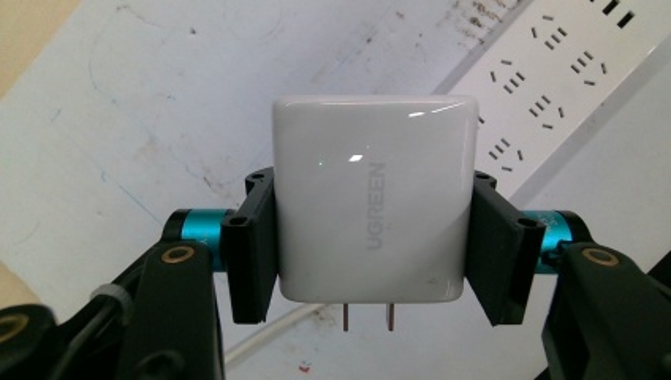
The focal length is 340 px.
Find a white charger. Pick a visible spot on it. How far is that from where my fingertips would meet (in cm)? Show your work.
Where the fingertips would meet: pixel (365, 212), depth ≈ 11.4 cm
White charger: pixel (375, 152), depth ≈ 8.4 cm
Ahead = object depth − fingertip depth = 8.4 − 11.4 = -3.0 cm
Right of the fingertips ≈ 0.0 cm
Down from the fingertips ≈ -1.7 cm
Total distance = √(ahead² + right² + down²) = √((-3.0)² + 0.0² + (-1.7)²) = 3.4 cm
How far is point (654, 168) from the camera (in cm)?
27.2
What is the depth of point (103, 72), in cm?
29.8
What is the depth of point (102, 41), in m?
0.30
